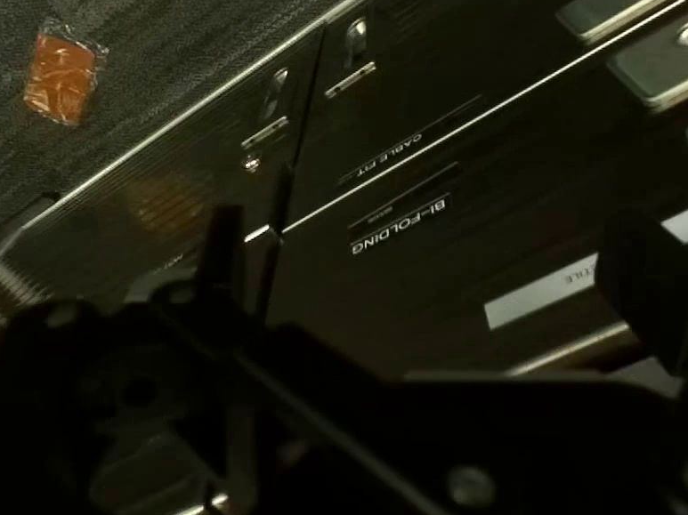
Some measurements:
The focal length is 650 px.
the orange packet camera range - 1.129 metres.
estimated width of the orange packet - 0.121 metres.
